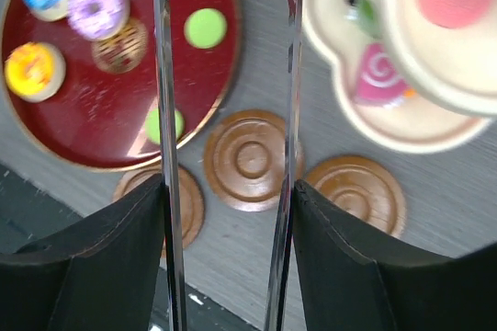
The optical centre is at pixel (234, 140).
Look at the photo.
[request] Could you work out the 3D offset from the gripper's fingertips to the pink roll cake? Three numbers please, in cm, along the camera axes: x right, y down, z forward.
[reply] (-15.0, -17.3, 25.4)
